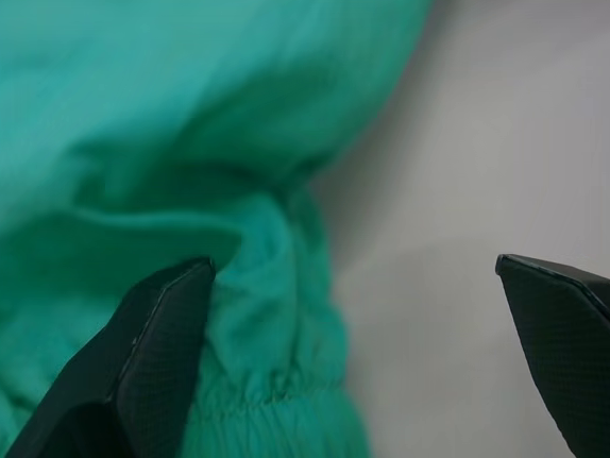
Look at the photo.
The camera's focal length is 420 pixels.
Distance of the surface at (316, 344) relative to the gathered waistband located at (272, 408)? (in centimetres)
1.8 centimetres
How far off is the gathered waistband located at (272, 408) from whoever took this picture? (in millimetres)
87 millimetres
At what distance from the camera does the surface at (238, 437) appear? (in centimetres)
8.4 centimetres
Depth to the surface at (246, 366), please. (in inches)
3.4 inches
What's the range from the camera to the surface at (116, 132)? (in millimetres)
79 millimetres
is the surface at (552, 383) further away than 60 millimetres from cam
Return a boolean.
true
